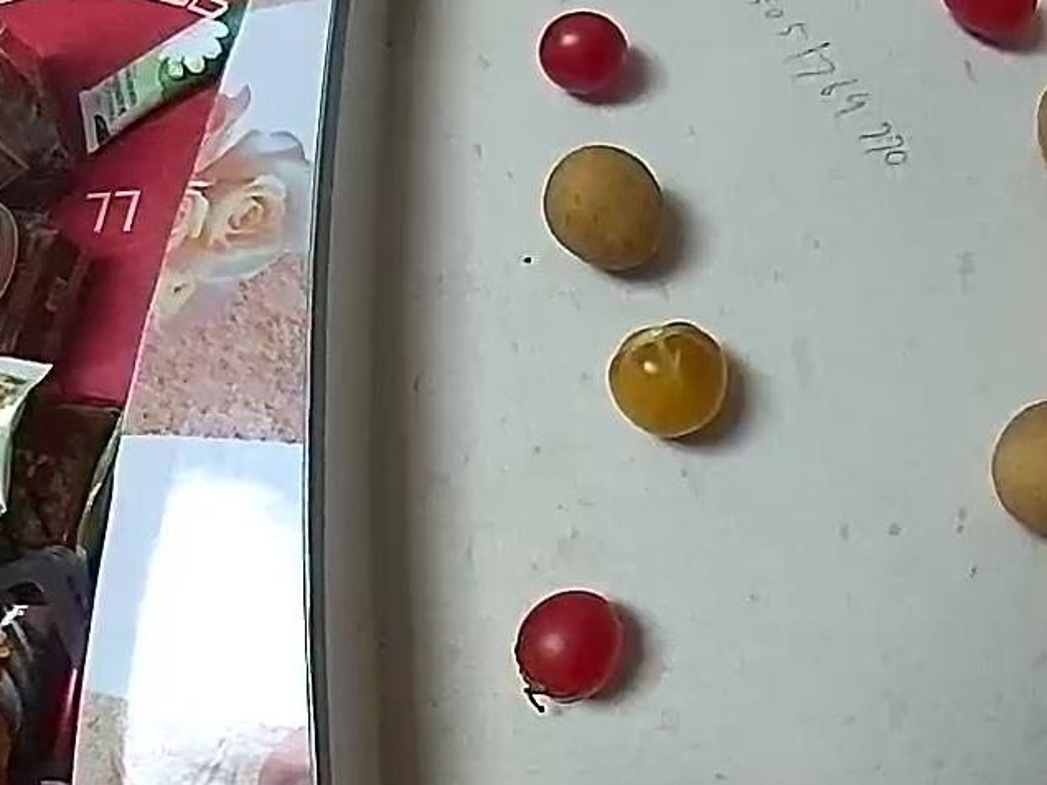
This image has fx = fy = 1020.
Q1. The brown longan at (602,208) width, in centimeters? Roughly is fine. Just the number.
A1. 3

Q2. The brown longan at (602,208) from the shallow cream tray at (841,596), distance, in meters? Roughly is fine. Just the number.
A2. 0.09

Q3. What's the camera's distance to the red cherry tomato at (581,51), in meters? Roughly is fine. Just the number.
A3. 0.21

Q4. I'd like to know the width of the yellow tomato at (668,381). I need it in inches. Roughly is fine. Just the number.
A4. 1

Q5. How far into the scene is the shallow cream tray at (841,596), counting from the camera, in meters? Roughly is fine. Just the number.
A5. 0.20

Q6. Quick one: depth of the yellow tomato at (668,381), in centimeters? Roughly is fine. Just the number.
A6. 19

